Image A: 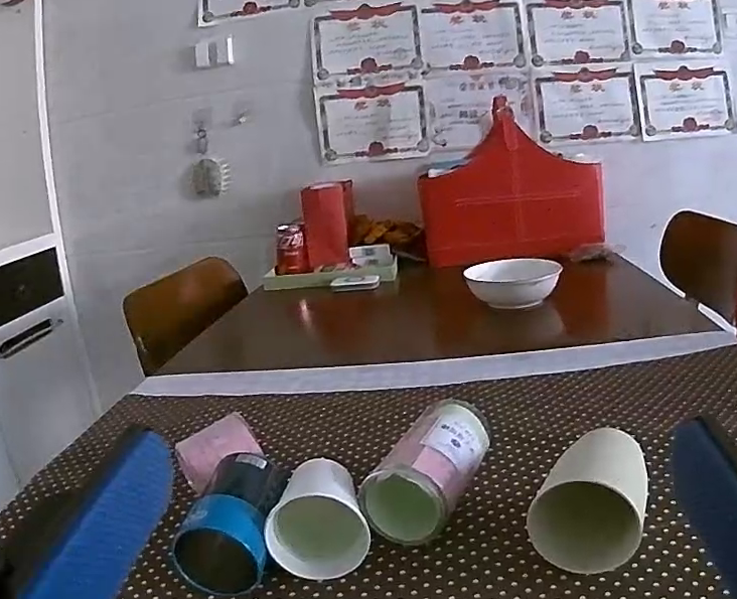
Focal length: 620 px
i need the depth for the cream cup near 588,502 Depth: 429 millimetres.
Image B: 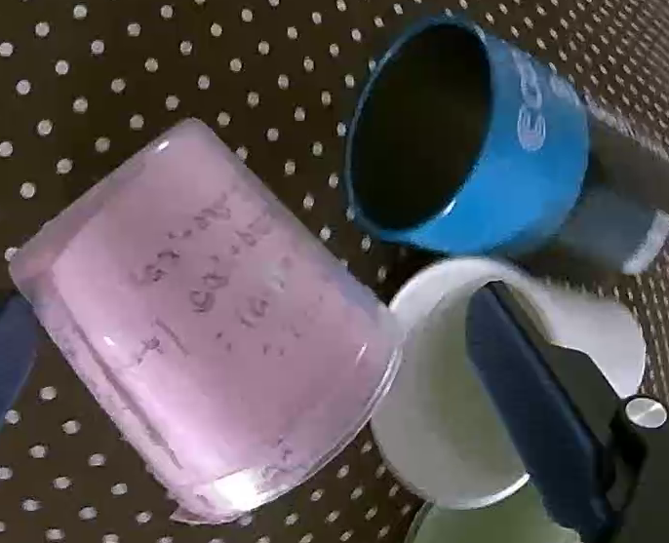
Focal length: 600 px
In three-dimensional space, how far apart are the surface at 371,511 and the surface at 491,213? Around 103 millimetres.
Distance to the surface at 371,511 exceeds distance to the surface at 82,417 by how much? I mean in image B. 52 millimetres, approximately.
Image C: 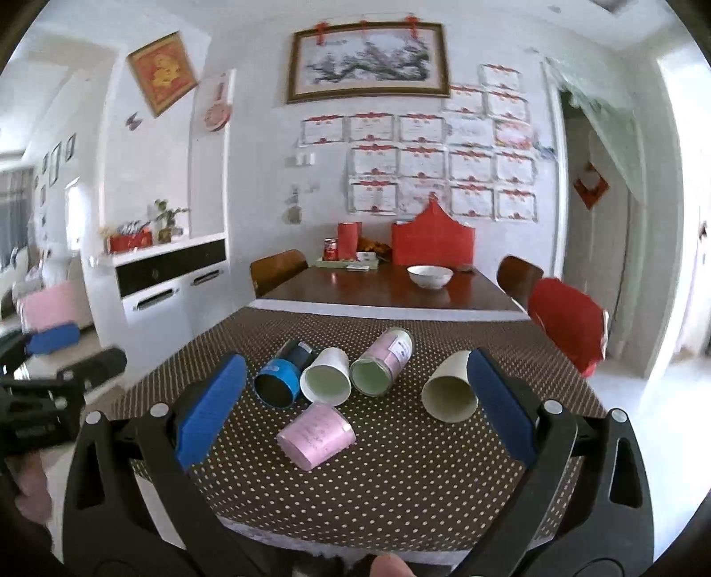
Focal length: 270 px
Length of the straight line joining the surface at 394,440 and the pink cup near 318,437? Somewhere around 111 millimetres.
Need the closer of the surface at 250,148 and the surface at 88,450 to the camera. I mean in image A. The surface at 88,450 sits closer.
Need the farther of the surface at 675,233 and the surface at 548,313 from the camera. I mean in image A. the surface at 675,233
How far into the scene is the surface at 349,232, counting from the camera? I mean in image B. It's about 175 millimetres away.
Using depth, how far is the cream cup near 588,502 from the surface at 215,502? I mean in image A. Somewhere around 275 millimetres.
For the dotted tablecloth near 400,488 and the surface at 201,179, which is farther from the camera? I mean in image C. The surface at 201,179, by depth.
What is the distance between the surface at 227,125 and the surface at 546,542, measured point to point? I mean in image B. About 167 millimetres.
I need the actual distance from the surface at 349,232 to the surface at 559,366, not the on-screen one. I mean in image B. Straight line: 91 millimetres.
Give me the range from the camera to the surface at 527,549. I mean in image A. It's about 429 millimetres away.
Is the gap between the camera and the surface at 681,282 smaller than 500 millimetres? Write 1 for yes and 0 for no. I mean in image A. 0
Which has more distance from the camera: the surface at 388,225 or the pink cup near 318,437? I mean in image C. The surface at 388,225, by depth.
